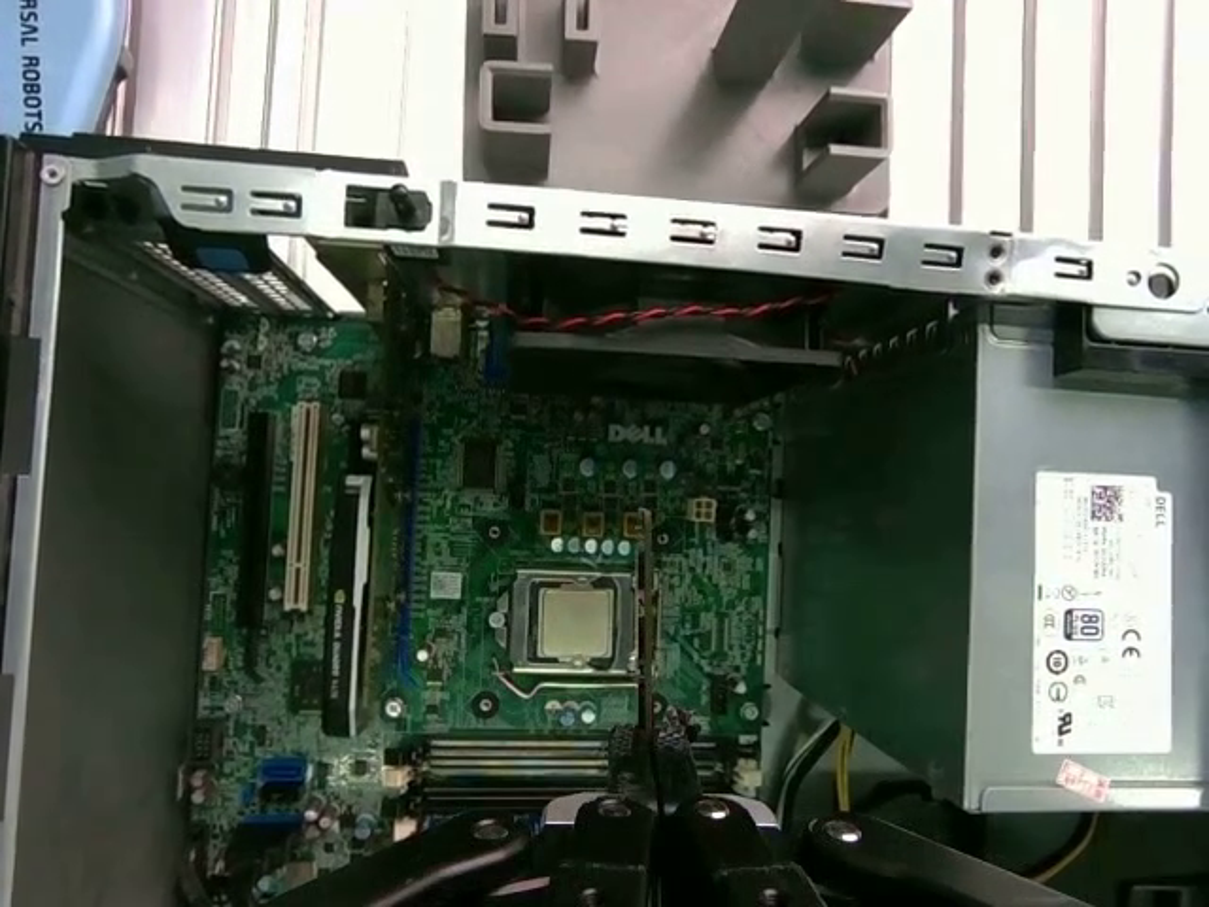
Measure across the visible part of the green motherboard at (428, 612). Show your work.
Actual size ≈ 24.2 cm
Endpoints: (207, 600), (763, 631)
Size in the image = √((763 − 207)² + (631 − 600)²) = 557 px
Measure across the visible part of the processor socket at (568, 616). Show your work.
Actual size ≈ 4.3 cm
Endpoints: (568, 571), (568, 671)
Size in the image = 671 − 571 = 100 px
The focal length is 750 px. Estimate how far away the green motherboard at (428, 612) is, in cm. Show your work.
Distance from the camera = focal length × actual size / size in the image = 750 × 24.2 / 557 = 32.6 cm
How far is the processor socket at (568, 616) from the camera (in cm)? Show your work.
Distance from the camera = focal length × actual size / size in the image = 750 × 4.3 / 100 = 32.2 cm
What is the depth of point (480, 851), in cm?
10.0
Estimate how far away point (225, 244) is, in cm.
18.7
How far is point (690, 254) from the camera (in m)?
0.182
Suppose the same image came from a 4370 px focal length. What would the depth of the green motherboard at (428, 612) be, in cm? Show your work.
Distance from the camera = focal length × actual size / size in the image = 4370 × 24.2 / 557 = 189.9 cm
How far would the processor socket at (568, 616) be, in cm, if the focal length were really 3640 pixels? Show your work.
Distance from the camera = focal length × actual size / size in the image = 3640 × 4.3 / 100 = 156.5 cm
